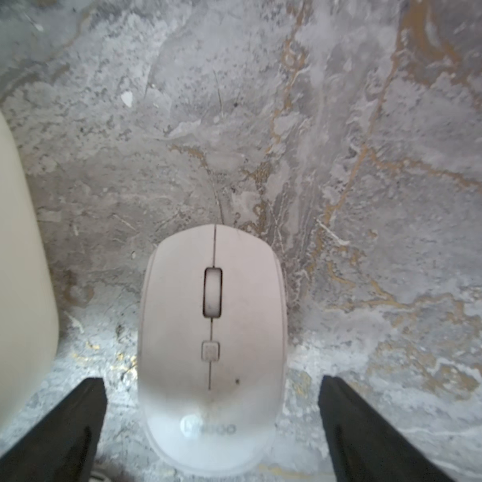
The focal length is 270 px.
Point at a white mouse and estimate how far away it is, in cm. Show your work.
Position in the image: (212, 330)
Edges: (138, 347), (285, 354)
Span in the image = √((285 - 138)² + (354 - 347)²) = 147 px
Physical span ≈ 5.6 cm
Distance = focal length · physical span / span in the image = 270 · 5.6 / 147 = 10.3 cm
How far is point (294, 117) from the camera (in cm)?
11.5
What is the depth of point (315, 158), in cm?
11.6
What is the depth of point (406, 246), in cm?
11.9
